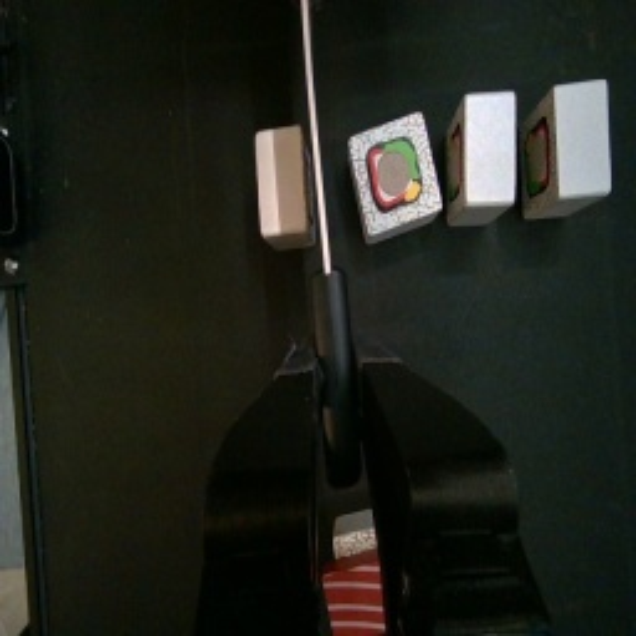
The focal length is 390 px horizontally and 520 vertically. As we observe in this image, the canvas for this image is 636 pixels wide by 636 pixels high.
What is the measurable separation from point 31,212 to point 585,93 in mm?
289

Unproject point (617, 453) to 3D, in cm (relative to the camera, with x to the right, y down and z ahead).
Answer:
(14.9, 5.2, 19.4)

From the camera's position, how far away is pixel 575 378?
0.643ft

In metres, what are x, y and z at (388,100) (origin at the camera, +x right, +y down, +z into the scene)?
(0.036, -0.086, 0.206)

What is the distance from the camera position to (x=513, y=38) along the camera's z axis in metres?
0.200

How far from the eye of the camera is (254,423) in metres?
0.090

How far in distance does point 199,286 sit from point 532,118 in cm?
17.9

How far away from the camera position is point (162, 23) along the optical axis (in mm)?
220

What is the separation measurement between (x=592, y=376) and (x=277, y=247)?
16.7cm

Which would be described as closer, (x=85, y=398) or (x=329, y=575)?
(x=329, y=575)

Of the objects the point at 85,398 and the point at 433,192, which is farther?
the point at 85,398

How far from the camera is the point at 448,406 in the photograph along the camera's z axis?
0.093m

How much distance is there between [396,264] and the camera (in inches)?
8.07

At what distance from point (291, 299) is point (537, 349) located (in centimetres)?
12.8

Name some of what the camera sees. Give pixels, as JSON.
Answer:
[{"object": "black handle", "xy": [331, 311]}]

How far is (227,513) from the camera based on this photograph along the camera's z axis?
7.2cm

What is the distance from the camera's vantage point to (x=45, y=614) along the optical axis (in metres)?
0.221
